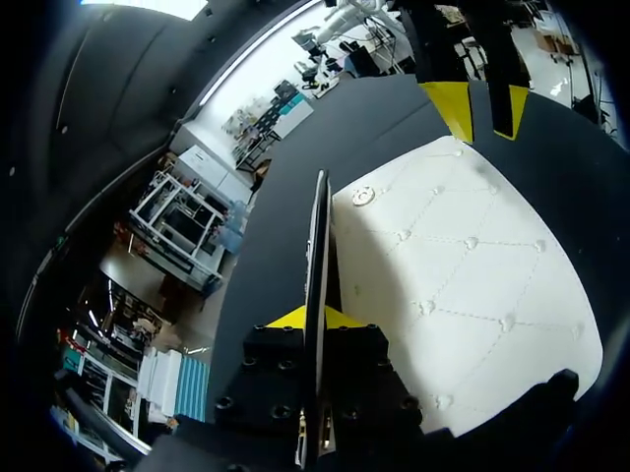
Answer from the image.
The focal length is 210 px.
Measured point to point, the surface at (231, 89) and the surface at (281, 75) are 1.37 meters apart.
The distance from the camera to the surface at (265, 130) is 4.69 meters.
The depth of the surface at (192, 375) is 1.07 meters.
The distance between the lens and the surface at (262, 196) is 0.71 meters.
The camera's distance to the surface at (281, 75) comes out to 4.05 meters.
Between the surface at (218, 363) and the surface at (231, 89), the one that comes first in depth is the surface at (218, 363).
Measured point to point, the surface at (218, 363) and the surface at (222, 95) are 6.06 meters apart.
